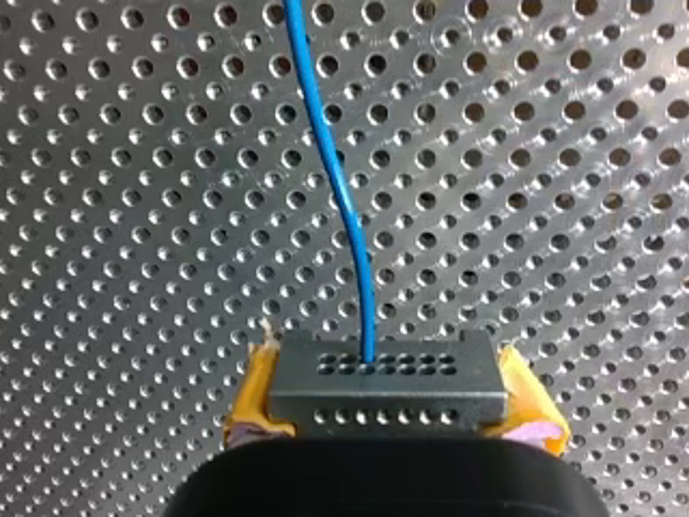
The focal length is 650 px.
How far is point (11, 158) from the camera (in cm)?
30.7
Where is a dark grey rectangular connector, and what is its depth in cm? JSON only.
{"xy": [429, 390], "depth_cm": 11.7}
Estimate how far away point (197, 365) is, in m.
0.358
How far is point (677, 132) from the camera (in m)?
0.263
